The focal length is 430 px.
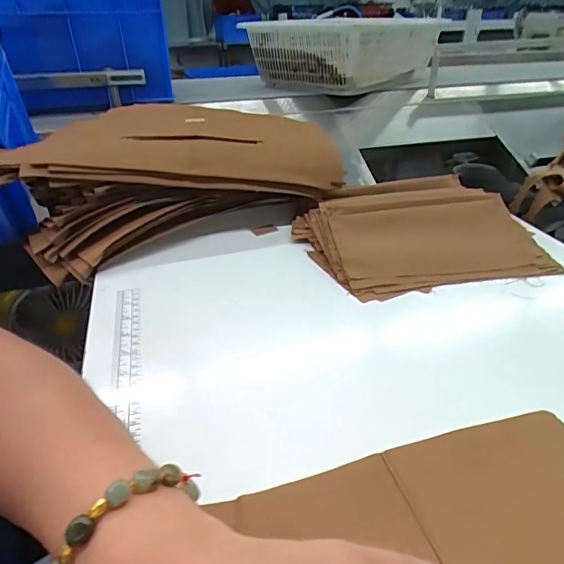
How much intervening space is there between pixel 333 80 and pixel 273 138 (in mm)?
493

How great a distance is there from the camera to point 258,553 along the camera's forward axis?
0.18 meters

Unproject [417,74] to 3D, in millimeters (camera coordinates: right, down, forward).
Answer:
(340, -520, 1091)

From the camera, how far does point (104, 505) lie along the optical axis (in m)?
0.18

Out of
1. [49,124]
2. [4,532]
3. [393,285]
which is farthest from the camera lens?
[49,124]

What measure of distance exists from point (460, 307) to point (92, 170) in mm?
429

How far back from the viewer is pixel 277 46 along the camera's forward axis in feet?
3.32

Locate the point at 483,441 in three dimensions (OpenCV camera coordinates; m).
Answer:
(0.132, 0.104, 0.285)

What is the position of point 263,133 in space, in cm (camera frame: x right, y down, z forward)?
(-2.5, -20.1, 59.0)

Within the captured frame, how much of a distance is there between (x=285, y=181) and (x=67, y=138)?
1.557 feet

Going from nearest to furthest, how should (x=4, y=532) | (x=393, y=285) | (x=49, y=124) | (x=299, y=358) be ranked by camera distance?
(x=393, y=285), (x=299, y=358), (x=4, y=532), (x=49, y=124)

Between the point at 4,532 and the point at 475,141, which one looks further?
the point at 475,141

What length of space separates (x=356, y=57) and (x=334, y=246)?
23.90 inches

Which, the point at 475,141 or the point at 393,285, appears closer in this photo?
the point at 393,285

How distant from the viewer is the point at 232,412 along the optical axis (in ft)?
1.68

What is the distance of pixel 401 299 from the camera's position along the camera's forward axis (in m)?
0.44

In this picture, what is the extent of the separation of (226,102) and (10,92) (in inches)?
15.56

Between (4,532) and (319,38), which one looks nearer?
(4,532)

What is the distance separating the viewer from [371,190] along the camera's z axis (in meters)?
0.57

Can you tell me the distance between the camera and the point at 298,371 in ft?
1.61

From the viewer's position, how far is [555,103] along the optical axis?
1.04 metres

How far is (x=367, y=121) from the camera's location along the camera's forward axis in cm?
100.3

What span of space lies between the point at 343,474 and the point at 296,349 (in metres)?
0.22
